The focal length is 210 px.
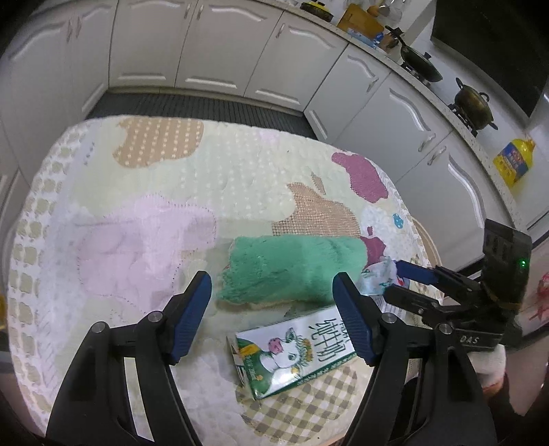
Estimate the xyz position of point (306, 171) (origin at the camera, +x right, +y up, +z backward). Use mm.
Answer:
(47, 73, -280)

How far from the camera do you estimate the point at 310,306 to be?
7.22 inches

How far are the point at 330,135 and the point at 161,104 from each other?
1025 millimetres

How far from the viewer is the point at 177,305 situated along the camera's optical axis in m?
0.082

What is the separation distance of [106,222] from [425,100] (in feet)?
3.388

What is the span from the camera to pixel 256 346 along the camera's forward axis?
0.116 m

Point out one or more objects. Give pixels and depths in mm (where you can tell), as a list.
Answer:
- green plush cloth (295, 268): 154 mm
- yellow oil bottle (515, 161)

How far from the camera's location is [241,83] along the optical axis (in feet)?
3.662

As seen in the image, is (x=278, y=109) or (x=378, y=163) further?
(x=278, y=109)

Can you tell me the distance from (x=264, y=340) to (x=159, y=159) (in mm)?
200

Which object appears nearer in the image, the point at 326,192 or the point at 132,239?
the point at 132,239

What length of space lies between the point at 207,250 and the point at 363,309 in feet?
0.435

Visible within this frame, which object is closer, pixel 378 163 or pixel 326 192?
pixel 326 192

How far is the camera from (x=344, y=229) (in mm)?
253

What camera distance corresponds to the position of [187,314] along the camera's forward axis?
8.0 centimetres

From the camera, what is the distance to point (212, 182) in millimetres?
209

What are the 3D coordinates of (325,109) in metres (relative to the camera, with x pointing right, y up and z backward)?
(0.342, 0.739, -1.192)

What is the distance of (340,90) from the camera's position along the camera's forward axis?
104.1cm
